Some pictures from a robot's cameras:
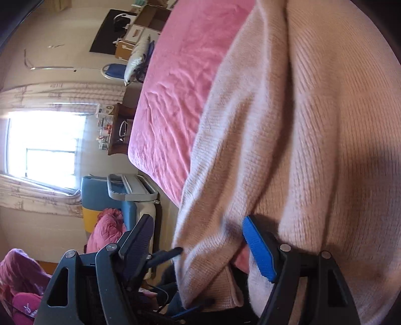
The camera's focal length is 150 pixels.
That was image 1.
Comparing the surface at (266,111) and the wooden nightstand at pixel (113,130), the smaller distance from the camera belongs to the surface at (266,111).
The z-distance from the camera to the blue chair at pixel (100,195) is 1558 mm.
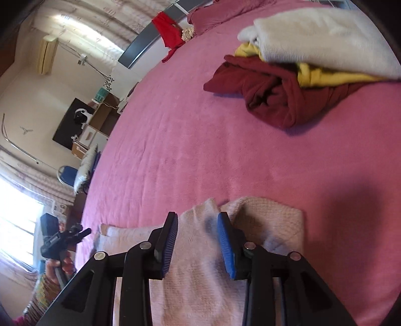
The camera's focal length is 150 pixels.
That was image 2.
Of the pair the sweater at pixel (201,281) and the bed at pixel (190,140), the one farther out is the bed.
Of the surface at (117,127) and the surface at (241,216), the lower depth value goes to the surface at (241,216).
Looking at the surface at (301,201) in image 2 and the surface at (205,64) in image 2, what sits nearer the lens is the surface at (301,201) in image 2.
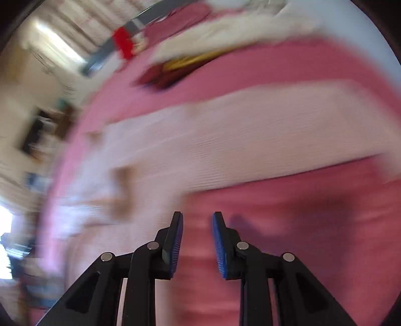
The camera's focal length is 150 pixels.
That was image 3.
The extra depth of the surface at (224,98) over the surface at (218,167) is 36 mm.
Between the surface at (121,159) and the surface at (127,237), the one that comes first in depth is the surface at (127,237).
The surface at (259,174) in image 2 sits 136 mm from the camera.
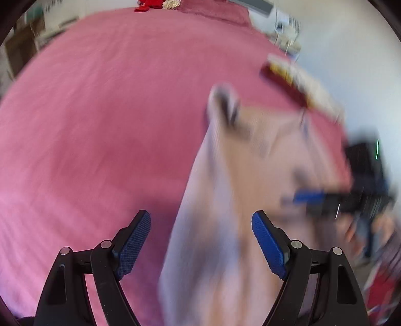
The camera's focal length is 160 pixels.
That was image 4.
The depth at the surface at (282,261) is 59 mm.
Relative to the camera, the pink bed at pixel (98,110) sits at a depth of 242 mm.
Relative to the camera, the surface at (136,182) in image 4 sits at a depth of 212 mm.
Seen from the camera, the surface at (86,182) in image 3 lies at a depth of 300 mm.
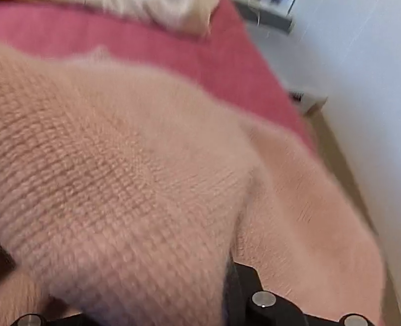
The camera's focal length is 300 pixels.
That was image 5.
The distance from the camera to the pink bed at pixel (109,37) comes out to 377 mm.
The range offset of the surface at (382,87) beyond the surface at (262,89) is 535 mm.
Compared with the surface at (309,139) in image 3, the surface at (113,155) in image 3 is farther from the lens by 160 mm.
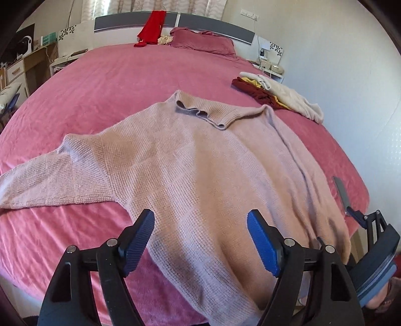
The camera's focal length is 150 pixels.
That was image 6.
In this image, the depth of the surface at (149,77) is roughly 464 mm.
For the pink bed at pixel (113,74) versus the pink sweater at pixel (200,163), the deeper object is the pink bed.
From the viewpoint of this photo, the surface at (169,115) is 330 mm away.
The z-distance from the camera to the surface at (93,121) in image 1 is 1441 mm.
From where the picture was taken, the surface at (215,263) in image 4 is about 188 mm away.
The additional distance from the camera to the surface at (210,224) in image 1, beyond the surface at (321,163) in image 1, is 64 mm.
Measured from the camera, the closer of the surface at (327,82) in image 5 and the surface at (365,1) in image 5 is the surface at (365,1) in image 5.
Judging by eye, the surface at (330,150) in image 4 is 418 mm from the camera.
